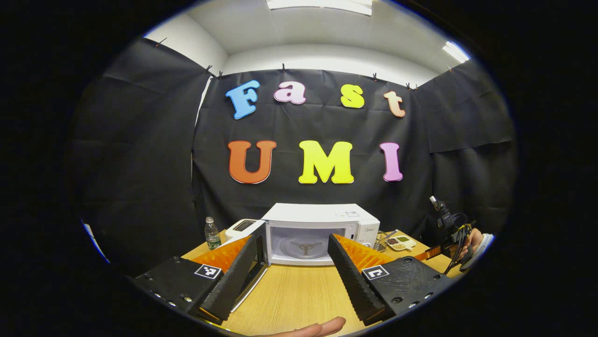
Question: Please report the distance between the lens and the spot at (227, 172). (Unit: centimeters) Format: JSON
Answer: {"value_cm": 85.4}

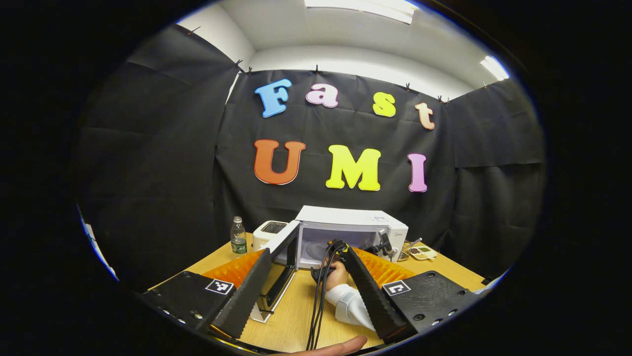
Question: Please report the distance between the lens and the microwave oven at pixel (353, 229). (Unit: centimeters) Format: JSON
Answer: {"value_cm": 49.1}

